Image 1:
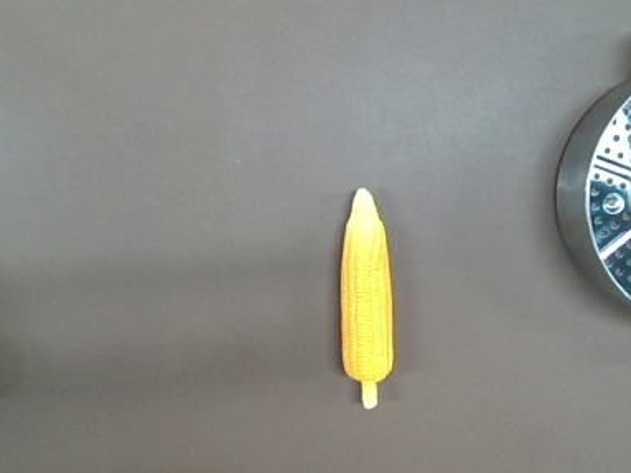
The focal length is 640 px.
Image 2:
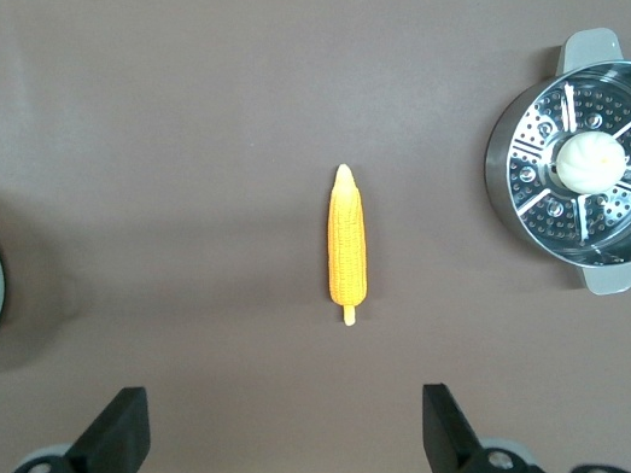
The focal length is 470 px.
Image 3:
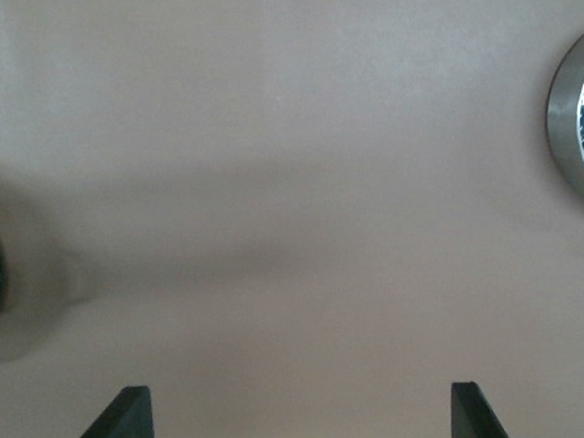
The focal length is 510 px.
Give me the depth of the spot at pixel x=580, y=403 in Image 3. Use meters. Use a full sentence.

The range from the camera to the spot at pixel x=580, y=403 in Image 3 is 0.636 m.

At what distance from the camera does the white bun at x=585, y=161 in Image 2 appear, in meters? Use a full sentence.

The camera is separated from the white bun at x=585, y=161 in Image 2 by 0.573 m.

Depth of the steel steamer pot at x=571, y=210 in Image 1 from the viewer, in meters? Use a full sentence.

The steel steamer pot at x=571, y=210 in Image 1 appears at a camera distance of 0.577 m.

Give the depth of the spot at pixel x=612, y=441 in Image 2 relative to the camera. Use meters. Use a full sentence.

In camera coordinates, the spot at pixel x=612, y=441 in Image 2 has a depth of 0.674 m.

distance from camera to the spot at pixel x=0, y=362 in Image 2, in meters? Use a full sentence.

From the lens, the spot at pixel x=0, y=362 in Image 2 is about 0.690 m away.

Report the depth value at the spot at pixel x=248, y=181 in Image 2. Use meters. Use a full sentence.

The photo places the spot at pixel x=248, y=181 in Image 2 at a depth of 0.624 m.

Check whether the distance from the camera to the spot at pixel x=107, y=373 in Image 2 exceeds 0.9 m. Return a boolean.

false

